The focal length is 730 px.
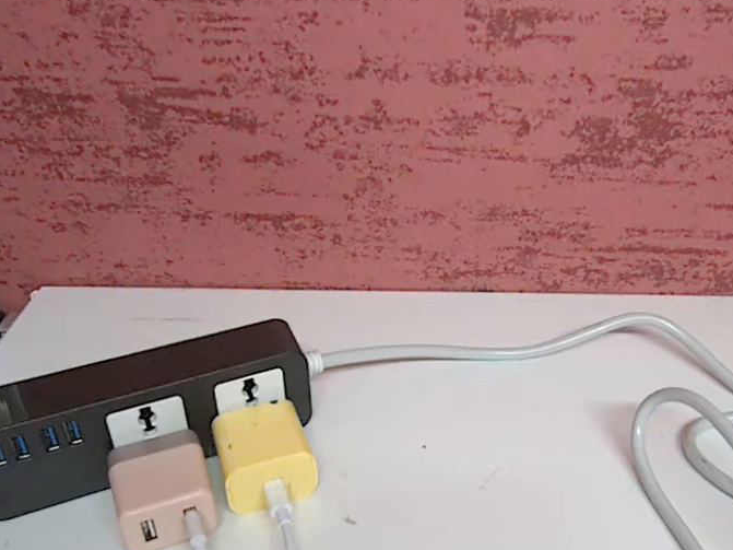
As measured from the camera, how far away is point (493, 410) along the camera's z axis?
0.40m

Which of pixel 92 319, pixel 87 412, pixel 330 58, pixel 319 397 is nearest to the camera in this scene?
pixel 87 412

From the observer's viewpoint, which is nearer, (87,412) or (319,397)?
(87,412)

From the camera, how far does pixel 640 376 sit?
0.42 meters

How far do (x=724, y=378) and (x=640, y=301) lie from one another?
0.309ft

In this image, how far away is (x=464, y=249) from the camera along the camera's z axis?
1.616 feet

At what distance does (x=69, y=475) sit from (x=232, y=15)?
245mm

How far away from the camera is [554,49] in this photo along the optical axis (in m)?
0.43

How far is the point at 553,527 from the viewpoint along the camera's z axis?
327 mm

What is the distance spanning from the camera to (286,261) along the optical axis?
50.6 cm

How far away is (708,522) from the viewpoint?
32.5 centimetres

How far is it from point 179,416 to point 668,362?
0.932 feet

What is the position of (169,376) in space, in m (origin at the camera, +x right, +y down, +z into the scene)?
(-0.091, 0.047, 0.357)

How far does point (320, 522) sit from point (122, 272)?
9.97 inches

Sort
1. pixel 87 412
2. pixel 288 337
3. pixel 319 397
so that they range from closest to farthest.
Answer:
pixel 87 412 < pixel 288 337 < pixel 319 397

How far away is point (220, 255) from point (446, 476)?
226 millimetres

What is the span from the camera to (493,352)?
0.44 meters

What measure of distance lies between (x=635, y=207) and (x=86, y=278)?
14.47 inches

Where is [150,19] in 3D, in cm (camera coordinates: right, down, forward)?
(-11.7, -12.9, 44.3)

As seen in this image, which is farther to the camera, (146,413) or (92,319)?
(92,319)

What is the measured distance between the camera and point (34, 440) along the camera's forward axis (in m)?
0.34

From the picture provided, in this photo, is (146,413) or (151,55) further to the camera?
(151,55)

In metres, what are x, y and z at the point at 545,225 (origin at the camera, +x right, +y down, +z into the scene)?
(0.119, -0.028, 0.480)
